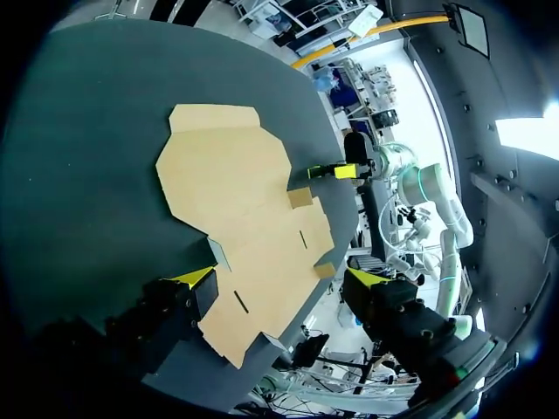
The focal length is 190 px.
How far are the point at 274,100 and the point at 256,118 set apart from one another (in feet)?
0.377

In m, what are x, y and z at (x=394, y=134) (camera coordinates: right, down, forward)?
(2.772, -1.714, 3.673)

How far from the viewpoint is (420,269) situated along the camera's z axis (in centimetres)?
129.0

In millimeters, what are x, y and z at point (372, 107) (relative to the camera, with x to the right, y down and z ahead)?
(2170, -2307, 3560)

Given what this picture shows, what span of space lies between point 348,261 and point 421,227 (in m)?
0.856

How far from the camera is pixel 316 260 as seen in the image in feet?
1.323

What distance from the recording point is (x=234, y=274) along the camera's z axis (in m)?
0.233

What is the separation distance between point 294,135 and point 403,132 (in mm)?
4561

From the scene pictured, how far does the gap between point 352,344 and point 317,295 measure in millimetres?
3504

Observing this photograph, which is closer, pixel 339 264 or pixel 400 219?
pixel 339 264

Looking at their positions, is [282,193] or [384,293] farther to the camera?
[282,193]

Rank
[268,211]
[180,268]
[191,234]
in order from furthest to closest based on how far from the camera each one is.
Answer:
[268,211] > [191,234] > [180,268]

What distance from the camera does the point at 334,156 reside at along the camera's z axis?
0.650 m

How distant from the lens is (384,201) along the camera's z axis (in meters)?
1.706

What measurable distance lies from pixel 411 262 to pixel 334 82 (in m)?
3.413

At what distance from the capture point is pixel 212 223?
223 millimetres

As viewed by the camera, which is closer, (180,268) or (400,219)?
(180,268)

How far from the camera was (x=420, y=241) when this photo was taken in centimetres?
119.7

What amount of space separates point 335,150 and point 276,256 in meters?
0.519

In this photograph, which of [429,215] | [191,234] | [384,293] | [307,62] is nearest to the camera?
[384,293]

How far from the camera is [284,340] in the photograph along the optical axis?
27.7cm

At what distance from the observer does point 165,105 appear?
18.6 cm

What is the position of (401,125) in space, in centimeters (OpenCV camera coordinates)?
(292.8, -194.0, 349.6)
